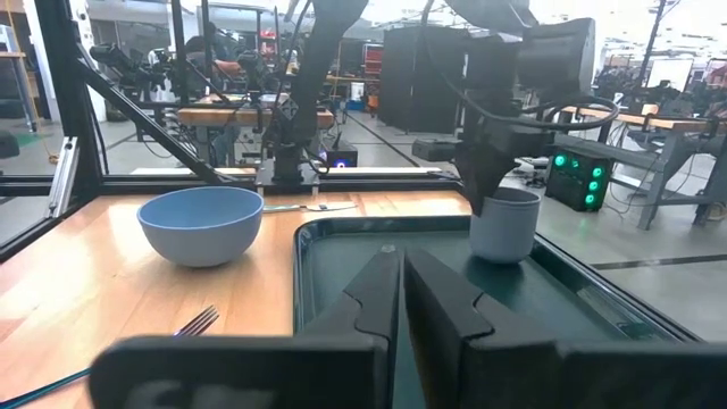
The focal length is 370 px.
Is the tray at pixel (x=546, y=288) beyond where the jaws end up after a 20 cm advance along their pointing direction?
a) Yes
b) No
a
Alignment to the tray at pixel (x=546, y=288), two components please: lateral and vertical.
a) left 22 cm and down 20 cm
b) right 22 cm and up 20 cm
c) left 22 cm and up 20 cm
d) right 22 cm and down 20 cm
d
